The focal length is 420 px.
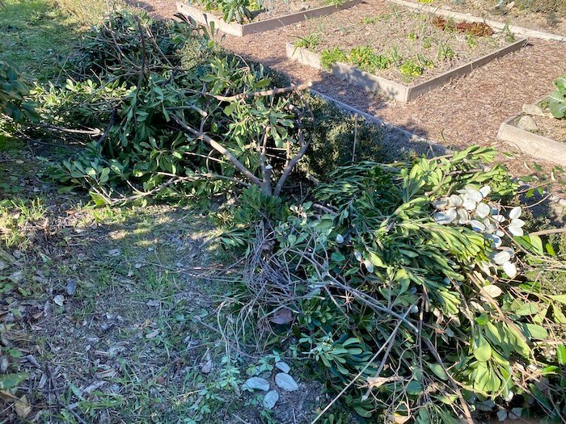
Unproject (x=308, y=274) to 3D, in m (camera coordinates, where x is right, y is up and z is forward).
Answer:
(0.18, -0.46, 3.05)

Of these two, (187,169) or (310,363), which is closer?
(310,363)

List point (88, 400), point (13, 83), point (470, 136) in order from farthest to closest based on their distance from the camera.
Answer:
point (470, 136) → point (13, 83) → point (88, 400)

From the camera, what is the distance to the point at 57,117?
4793 millimetres

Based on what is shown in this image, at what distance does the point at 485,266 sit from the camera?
2.85 meters

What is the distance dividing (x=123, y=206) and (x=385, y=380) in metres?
2.78

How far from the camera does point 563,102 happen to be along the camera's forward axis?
510 centimetres

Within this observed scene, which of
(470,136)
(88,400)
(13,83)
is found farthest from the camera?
(470,136)

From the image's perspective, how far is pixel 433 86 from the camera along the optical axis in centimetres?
633

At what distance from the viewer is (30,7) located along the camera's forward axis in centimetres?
997

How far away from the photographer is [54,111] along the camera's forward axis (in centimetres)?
461

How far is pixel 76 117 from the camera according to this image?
4.59 meters

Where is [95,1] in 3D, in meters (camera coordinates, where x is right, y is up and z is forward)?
(-4.26, 4.81, 9.62)

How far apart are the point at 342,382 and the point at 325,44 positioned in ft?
20.7

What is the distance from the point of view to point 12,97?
11.8ft

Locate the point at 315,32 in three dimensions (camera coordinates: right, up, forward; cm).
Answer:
(61, 334, 786)

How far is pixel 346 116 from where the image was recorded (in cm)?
431

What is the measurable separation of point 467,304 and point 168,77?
3.70 metres

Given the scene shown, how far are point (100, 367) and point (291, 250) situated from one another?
148cm

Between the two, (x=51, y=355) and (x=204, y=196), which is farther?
(x=204, y=196)

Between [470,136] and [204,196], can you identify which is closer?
[204,196]

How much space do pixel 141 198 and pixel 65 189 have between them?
0.66 m

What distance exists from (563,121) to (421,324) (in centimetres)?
402
